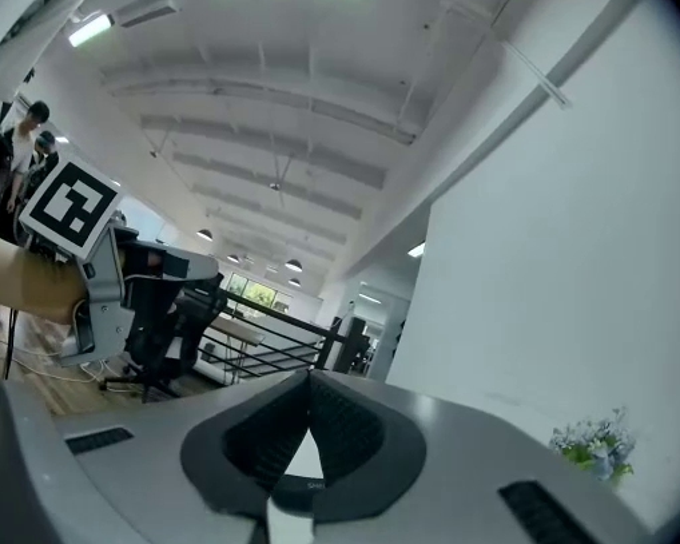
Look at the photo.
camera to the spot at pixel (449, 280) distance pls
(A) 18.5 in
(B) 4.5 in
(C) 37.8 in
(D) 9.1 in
(C)
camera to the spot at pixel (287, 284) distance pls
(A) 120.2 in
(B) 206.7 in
(B)
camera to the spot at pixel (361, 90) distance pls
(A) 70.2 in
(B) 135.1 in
(A)
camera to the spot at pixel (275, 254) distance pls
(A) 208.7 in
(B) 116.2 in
(A)
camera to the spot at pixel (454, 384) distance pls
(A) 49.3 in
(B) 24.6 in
(B)
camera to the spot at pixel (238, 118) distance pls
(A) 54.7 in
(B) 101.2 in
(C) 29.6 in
(B)
